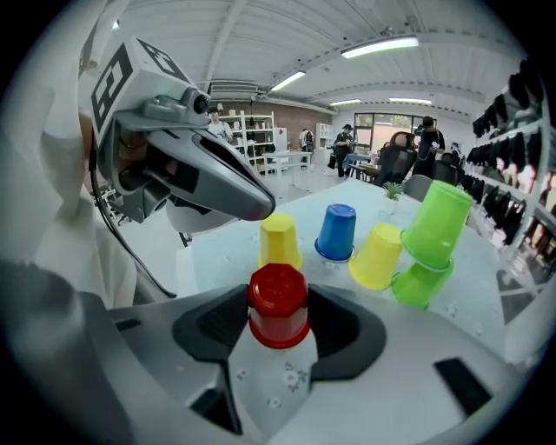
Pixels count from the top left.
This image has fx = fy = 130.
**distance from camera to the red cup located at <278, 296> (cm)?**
~8.9 cm

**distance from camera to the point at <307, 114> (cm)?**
~420.1 cm

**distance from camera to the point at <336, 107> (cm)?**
~418.2 cm

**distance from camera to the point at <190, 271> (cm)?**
~19.9 cm

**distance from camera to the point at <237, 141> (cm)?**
~334.5 cm

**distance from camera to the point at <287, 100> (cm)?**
~352.2 cm

